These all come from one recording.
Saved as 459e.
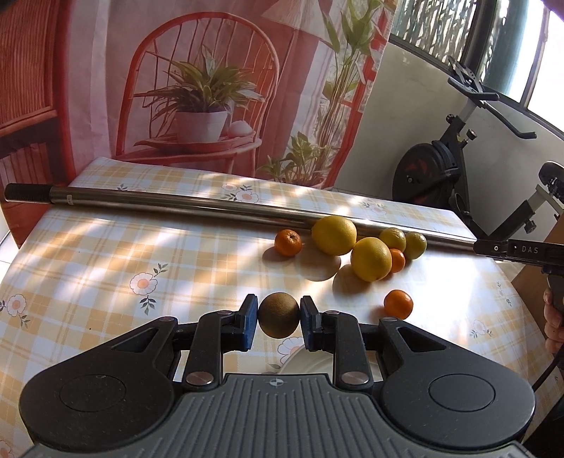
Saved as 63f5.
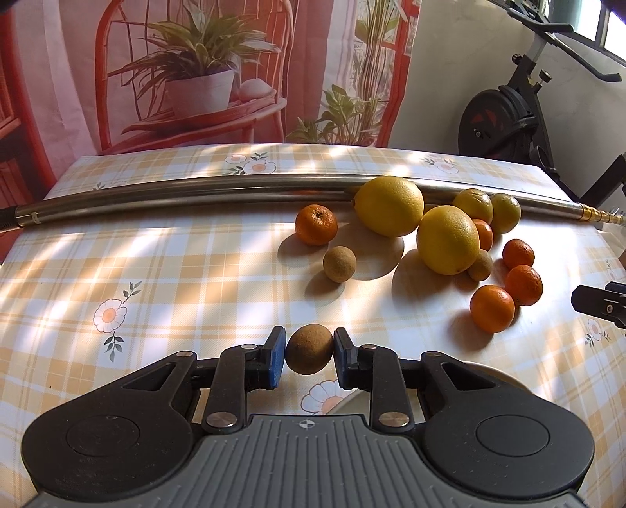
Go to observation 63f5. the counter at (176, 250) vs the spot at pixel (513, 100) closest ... The counter at (176, 250)
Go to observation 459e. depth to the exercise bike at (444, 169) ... 1.05 metres
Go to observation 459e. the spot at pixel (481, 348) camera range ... 0.28 metres
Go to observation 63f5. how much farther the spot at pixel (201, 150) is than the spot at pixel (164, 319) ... 0.17 metres
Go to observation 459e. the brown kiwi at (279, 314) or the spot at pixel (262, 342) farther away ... The spot at pixel (262, 342)
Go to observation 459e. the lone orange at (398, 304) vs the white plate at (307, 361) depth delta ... 0.07 metres
